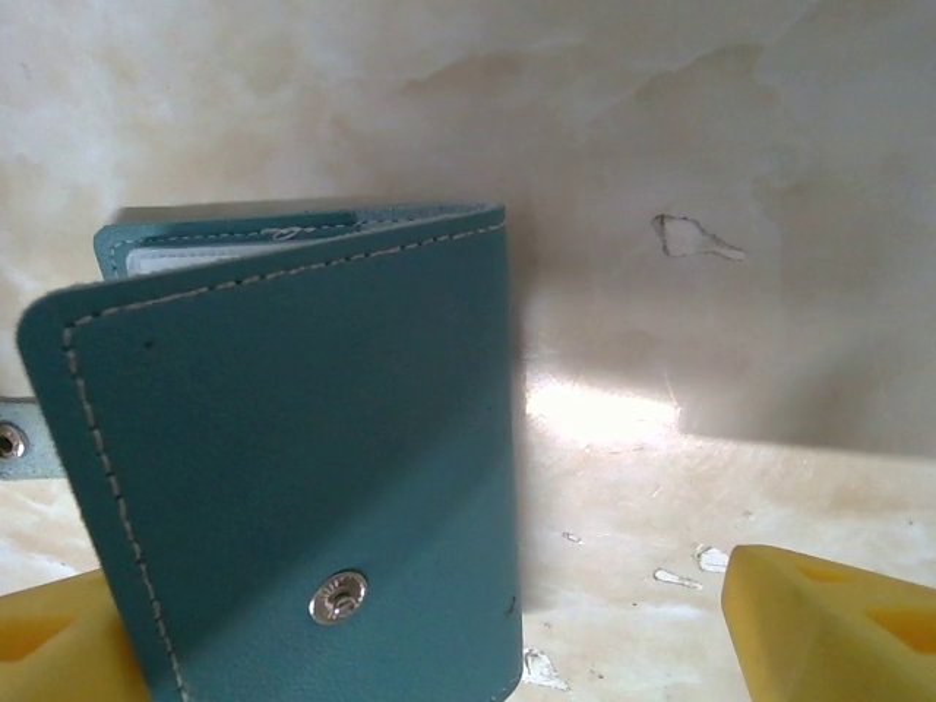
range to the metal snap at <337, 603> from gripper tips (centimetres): 2.2
